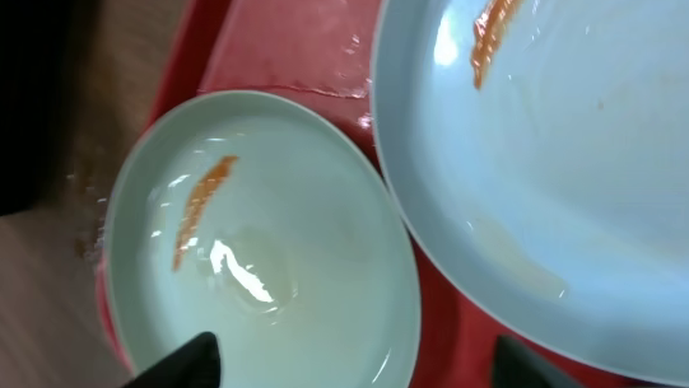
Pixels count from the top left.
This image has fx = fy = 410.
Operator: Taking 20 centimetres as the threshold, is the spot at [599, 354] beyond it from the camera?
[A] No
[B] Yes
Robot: [A] No
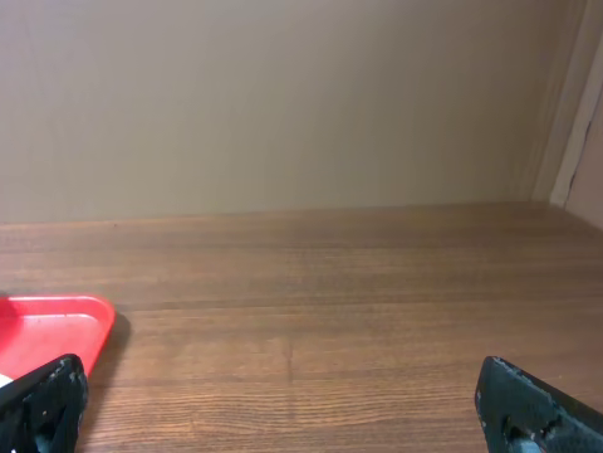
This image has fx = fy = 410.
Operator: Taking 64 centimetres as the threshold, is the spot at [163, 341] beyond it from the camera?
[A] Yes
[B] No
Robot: [B] No
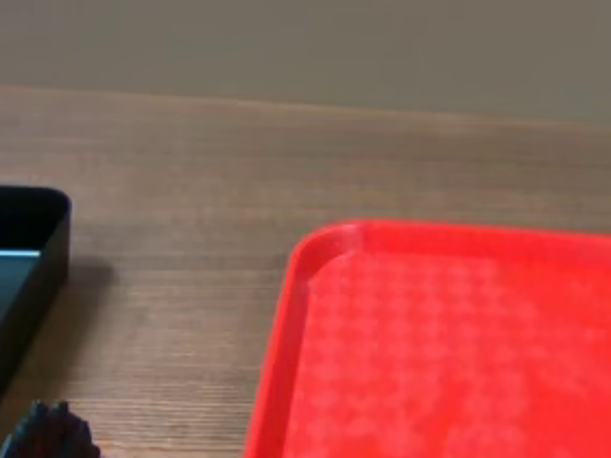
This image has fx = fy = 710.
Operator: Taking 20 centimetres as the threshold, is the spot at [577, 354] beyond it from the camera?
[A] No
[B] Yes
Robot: [B] Yes
